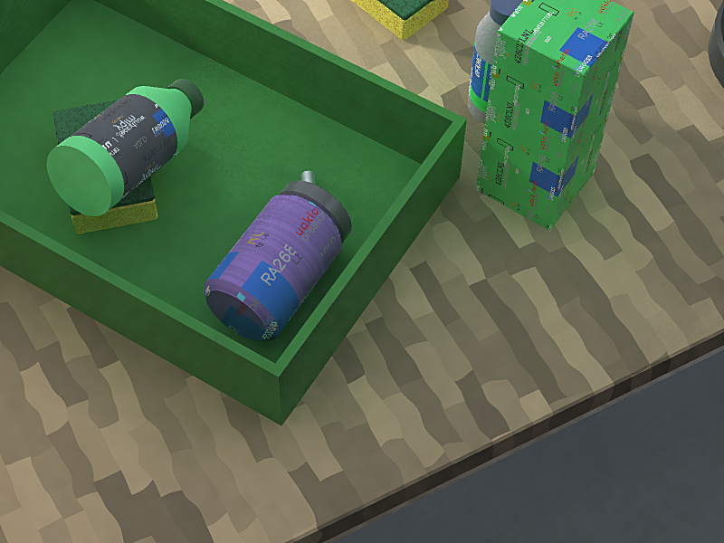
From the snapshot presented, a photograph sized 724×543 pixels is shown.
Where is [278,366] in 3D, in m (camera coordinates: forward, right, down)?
(1.037, -0.057, 0.065)

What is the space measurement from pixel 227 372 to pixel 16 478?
0.543 feet

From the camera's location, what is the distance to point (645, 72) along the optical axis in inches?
50.21

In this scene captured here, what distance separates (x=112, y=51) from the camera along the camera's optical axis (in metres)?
1.274

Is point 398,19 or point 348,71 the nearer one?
point 348,71

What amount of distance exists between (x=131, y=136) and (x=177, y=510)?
0.272 m

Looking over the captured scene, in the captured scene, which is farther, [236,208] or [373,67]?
[373,67]

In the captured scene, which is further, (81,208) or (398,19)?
(398,19)

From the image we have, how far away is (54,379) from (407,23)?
1.375 feet

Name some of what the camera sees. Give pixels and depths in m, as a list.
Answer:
- jar (278,261): 1.092 m

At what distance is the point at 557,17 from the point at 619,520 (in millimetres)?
617

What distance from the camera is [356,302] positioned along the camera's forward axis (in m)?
1.118

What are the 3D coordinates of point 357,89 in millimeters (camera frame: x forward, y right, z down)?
(1187, -3, -142)

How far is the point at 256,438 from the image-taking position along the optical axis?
1.091m

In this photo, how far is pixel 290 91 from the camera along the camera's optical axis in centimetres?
124.3

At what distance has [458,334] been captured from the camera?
113.9cm

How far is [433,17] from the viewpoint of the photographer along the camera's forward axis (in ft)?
4.264

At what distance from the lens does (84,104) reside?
1244 millimetres
